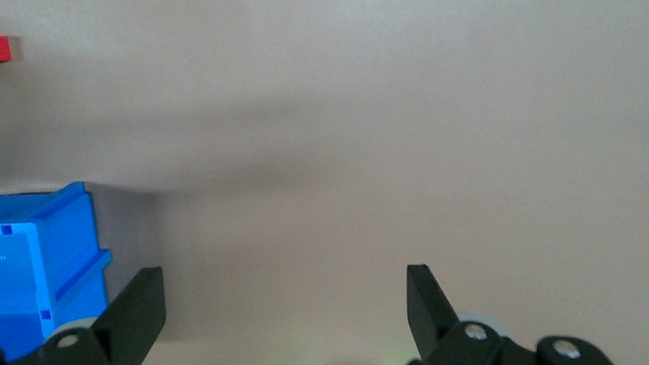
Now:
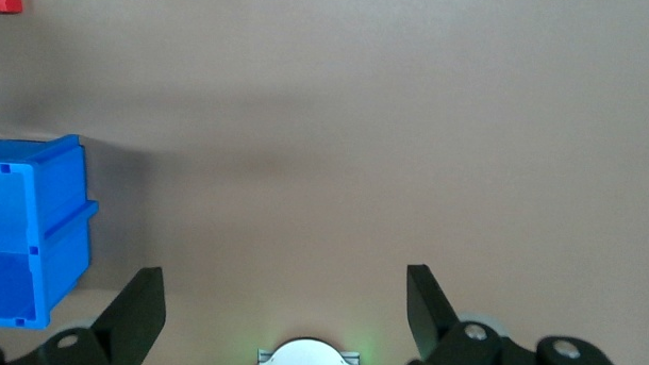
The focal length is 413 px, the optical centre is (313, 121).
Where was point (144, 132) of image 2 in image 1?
[152, 171]
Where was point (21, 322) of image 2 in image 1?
out of view
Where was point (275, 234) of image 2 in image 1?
[302, 265]
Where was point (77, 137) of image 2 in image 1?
[82, 184]
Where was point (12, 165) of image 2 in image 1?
[13, 225]
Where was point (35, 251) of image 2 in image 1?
[47, 315]
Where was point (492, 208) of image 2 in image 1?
[532, 213]
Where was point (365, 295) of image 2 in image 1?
[405, 321]
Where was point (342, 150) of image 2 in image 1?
[364, 169]
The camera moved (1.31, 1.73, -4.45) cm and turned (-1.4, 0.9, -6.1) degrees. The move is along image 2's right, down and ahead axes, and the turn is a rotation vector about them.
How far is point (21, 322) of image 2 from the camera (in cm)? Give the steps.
Same point in image 1: out of view, so can't triangulate
Depth ≈ 59.1 cm
